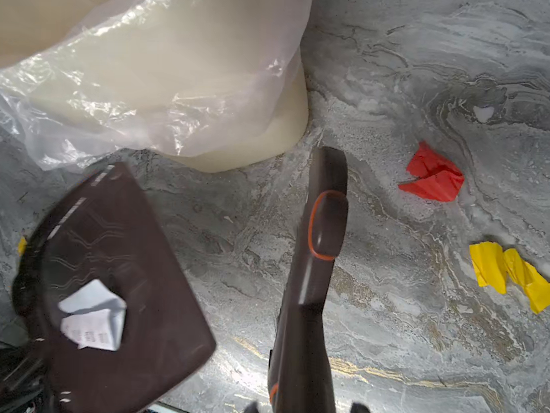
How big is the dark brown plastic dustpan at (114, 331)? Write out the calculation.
Real size ≈ 16.5 cm
Edges: (54, 208), (149, 404)
Size in the image = √((149 - 54)² + (404 - 208)²) = 218 px
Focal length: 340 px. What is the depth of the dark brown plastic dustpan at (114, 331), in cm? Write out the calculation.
Distance = focal length · real size / size in the image = 340 · 16.5 / 218 = 25.7 cm
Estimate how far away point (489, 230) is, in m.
0.362
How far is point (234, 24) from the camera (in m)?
0.209
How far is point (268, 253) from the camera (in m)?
0.430
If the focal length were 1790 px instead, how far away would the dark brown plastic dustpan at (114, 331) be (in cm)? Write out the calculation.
Distance = focal length · real size / size in the image = 1790 · 16.5 / 218 = 135.5 cm
